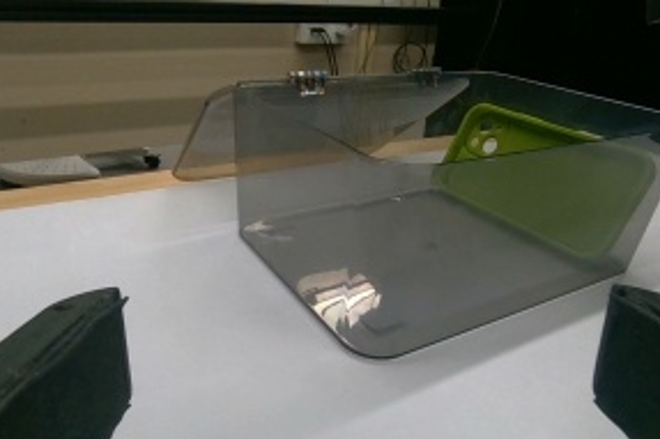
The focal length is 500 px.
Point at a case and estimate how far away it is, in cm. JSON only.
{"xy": [449, 191], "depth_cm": 20.3}
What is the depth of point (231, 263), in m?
0.312
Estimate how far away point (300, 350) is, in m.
0.244
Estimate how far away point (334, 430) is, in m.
0.203
